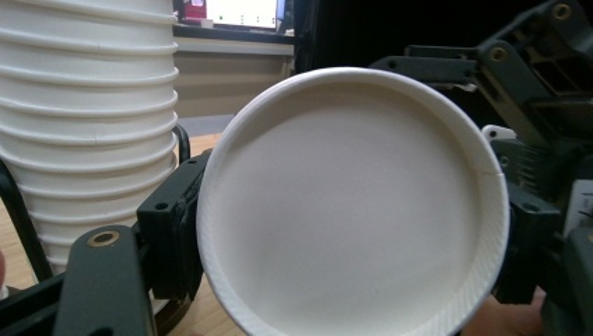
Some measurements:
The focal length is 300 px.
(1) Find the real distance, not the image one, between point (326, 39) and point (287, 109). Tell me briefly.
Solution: They're about 1.590 m apart.
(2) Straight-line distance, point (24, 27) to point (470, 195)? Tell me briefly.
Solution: Roughly 0.166 m.
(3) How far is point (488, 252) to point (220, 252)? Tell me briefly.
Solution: Roughly 0.068 m.
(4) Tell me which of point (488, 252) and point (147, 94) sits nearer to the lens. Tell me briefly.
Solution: Point (488, 252) sits closer.
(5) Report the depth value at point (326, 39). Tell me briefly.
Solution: That's 1.527 m.
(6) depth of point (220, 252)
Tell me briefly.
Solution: 0.078 m from the camera.
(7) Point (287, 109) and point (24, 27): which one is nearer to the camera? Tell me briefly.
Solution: The closer one is point (287, 109).
